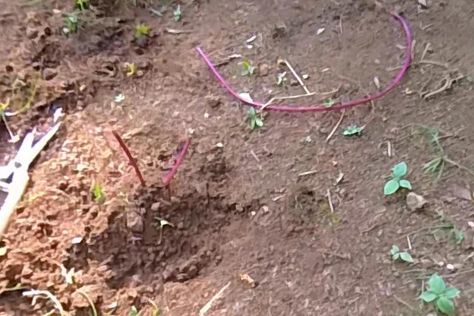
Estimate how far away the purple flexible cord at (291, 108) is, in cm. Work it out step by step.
Endpoints: (211, 72), (412, 37)
Physical size ≈ 26.5 cm
Size in pixels = √((412 − 211)² + (72 − 37)²) = 204 px
Focal length ≈ 430 px
Distance from the camera = focal length × physical size / size in pixels = 430 × 26.5 / 204 = 55.9 cm
